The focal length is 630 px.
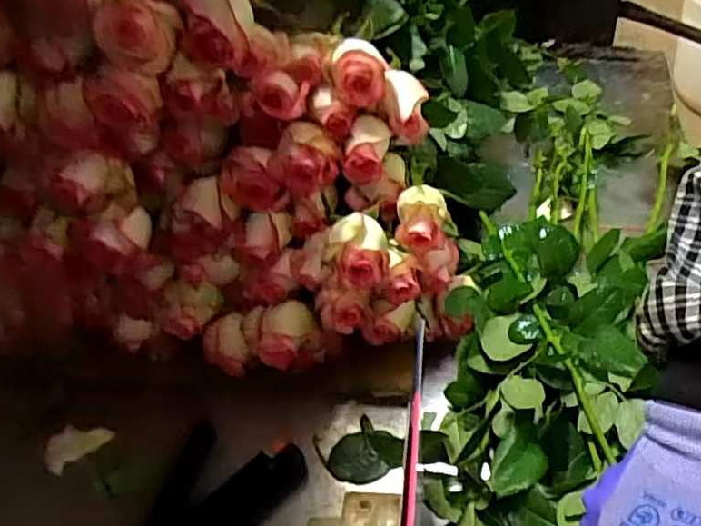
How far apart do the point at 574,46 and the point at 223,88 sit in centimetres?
66.4

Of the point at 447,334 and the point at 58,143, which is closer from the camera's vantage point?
the point at 58,143

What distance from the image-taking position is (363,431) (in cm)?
55.0

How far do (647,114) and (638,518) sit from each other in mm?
700

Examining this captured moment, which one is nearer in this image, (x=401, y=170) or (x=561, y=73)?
(x=401, y=170)

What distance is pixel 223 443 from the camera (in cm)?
55.2

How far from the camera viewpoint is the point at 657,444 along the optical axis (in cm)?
30.9

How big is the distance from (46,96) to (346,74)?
7.97 inches

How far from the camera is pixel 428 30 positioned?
0.726 m

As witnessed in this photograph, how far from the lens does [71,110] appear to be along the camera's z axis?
1.669ft

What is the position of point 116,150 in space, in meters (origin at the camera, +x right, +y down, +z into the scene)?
(-0.158, -0.075, 0.516)

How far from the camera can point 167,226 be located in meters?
0.561

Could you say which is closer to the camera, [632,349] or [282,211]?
[632,349]

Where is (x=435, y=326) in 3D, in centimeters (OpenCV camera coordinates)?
(8.0, 5.9, 57.3)

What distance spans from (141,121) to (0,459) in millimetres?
307

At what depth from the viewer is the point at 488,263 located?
59.1 centimetres

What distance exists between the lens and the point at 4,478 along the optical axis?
0.568 metres

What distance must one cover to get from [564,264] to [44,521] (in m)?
0.479

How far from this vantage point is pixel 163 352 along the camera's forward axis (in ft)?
2.080

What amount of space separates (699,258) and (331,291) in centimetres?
29.0

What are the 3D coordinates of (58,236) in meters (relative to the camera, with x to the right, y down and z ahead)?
(-0.206, -0.014, 0.531)

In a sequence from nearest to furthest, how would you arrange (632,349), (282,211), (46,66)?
(632,349) → (46,66) → (282,211)

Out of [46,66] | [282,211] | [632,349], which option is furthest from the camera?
[282,211]
